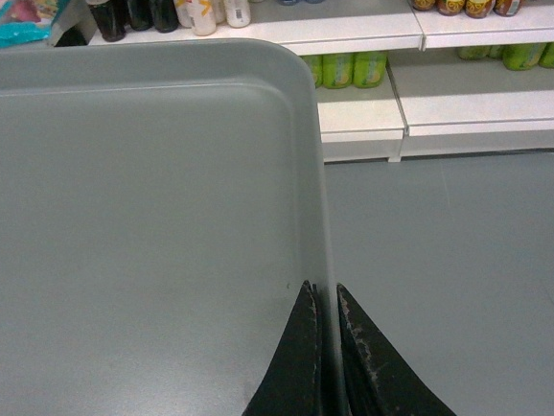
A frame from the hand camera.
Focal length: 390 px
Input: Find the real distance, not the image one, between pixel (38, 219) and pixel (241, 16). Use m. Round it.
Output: 1.03
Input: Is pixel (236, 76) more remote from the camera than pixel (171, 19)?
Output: no
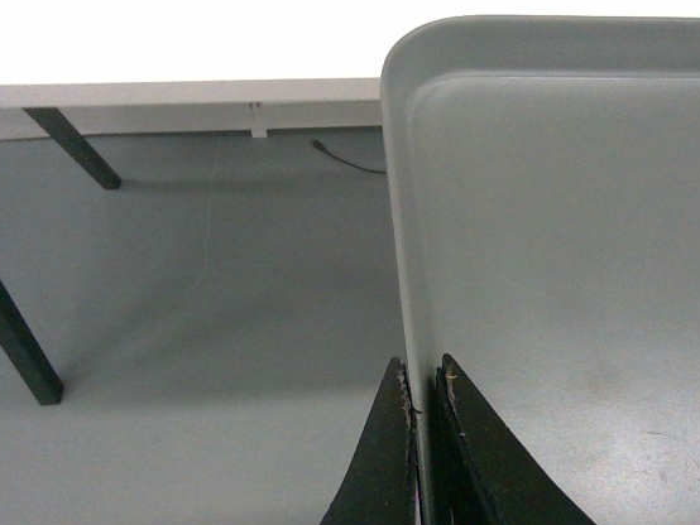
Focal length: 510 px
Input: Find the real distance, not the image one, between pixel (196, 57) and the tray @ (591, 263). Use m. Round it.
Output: 0.37
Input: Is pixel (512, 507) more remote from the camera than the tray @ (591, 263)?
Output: no
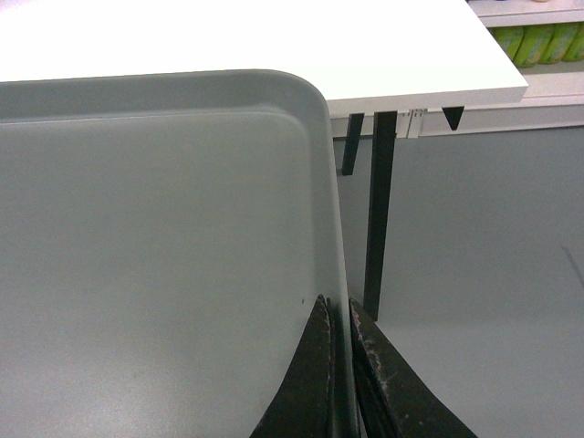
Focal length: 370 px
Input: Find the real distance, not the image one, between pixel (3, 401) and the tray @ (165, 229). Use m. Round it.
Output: 0.06
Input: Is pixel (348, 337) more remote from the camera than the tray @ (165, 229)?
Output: no
